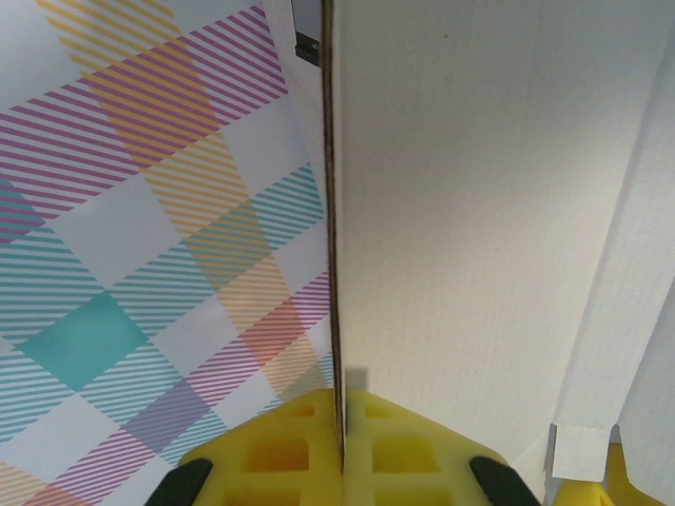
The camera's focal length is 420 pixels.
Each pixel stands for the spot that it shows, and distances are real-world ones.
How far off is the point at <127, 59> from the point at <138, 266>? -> About 193 mm
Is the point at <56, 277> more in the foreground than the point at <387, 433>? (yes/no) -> No
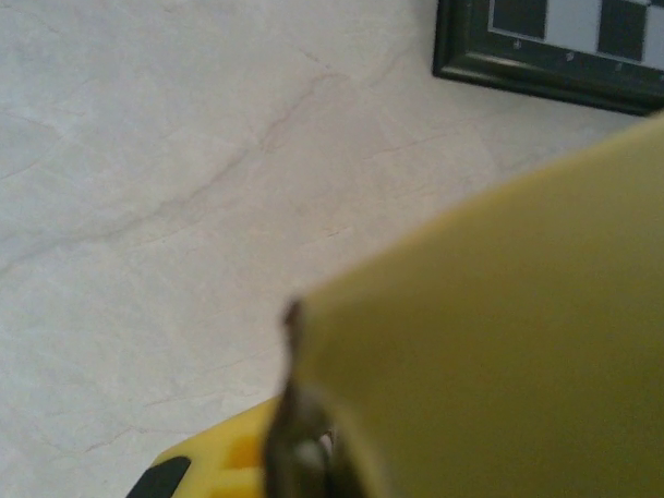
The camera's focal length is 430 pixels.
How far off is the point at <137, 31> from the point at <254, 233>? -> About 139 mm
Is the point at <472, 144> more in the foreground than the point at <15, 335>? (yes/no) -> No
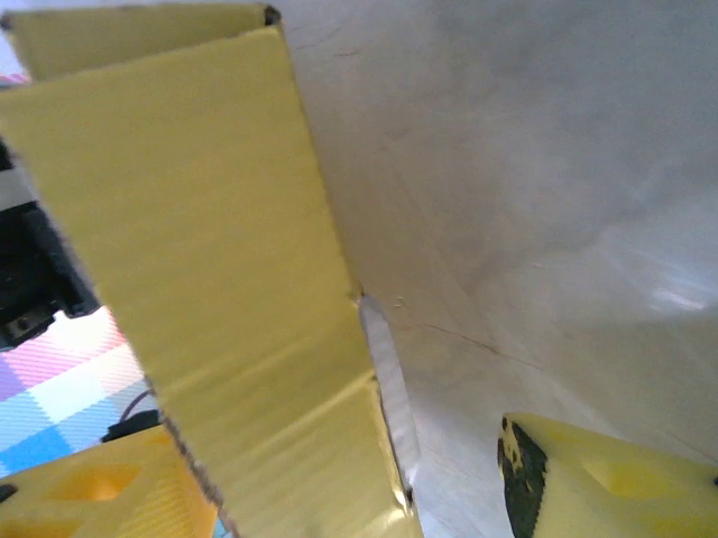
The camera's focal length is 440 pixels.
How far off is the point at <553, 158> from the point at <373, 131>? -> About 50 mm
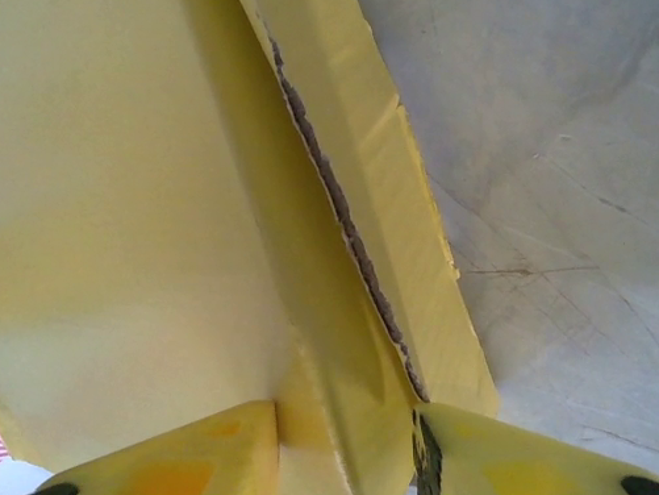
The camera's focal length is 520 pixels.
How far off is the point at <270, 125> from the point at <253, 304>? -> About 30 mm
